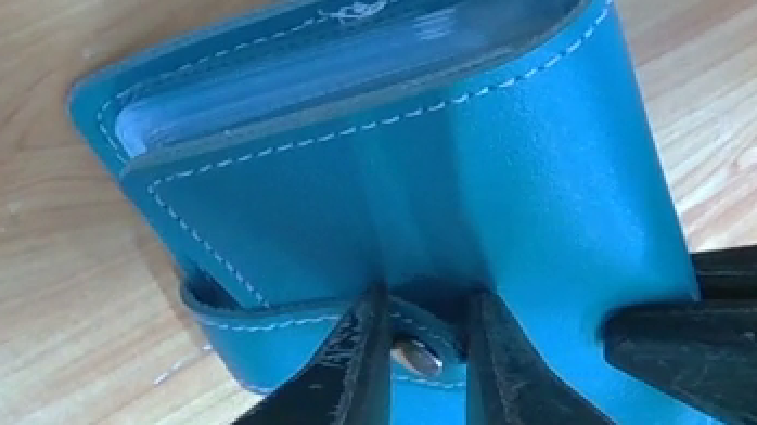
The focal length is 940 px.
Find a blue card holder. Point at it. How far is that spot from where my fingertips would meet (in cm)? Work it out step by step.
Where the fingertips would meet: pixel (426, 310), depth ≈ 14.9 cm
Blue card holder: pixel (382, 135), depth ≈ 12.0 cm
Ahead = object depth - fingertip depth = 12.0 - 14.9 = -2.9 cm
Right of the fingertips ≈ -0.5 cm
Down from the fingertips ≈ -2.6 cm
Total distance = sqrt(ahead^2 + right^2 + down^2) = sqrt((-2.9)^2 + (-0.5)^2 + (-2.6)^2) = 3.9 cm
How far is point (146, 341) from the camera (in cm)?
16.4
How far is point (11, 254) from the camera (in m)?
0.142
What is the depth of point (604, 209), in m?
0.134
